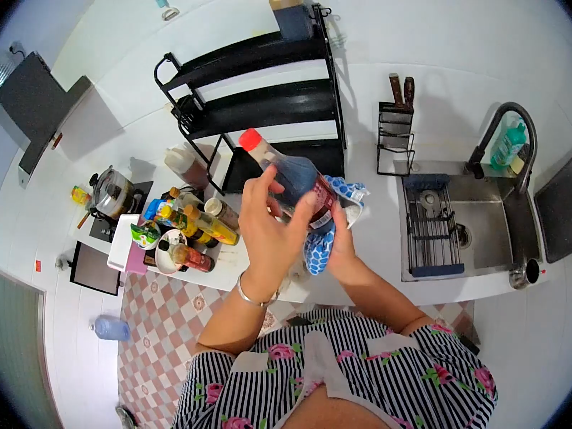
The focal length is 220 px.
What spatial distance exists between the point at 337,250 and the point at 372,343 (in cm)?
17.0

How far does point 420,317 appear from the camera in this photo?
13.41 inches

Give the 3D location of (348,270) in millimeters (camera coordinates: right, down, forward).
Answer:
(111, 101, 375)

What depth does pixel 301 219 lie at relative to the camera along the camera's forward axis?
9.96 inches

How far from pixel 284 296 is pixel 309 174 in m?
0.466

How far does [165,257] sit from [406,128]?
1.006 m

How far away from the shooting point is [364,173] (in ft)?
2.533

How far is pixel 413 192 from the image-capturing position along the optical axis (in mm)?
721

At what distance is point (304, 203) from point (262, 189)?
5.5cm

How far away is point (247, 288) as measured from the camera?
0.280 metres

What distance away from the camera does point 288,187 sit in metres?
0.313

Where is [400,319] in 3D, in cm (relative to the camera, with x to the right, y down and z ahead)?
(21.6, 20.4, 34.5)

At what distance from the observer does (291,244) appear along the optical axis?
25.6 centimetres

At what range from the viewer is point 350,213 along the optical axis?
0.358m

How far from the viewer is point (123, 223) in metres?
0.833

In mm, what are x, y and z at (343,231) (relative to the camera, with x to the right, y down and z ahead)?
(95, 29, 358)
